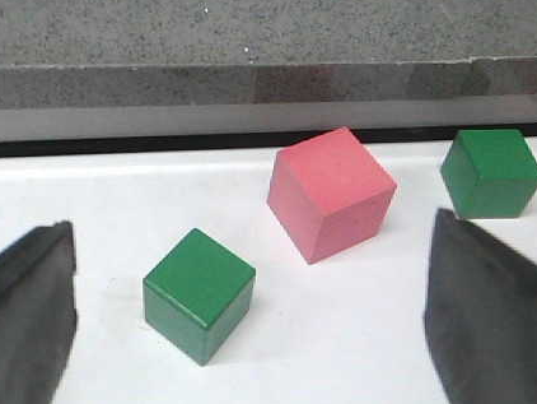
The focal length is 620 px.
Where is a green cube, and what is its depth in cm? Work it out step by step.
Position in the image: (196, 292)
Edge pixels: (164, 334), (230, 251)
Apparent span = √((230 - 164)² + (334 - 251)²) = 106 px
True span ≈ 6.5 cm
Depth = focal length · true span / apparent span = 620 · 6.5 / 106 = 38.0 cm
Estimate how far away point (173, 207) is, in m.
0.463
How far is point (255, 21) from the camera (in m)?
0.473
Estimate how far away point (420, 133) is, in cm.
53.4
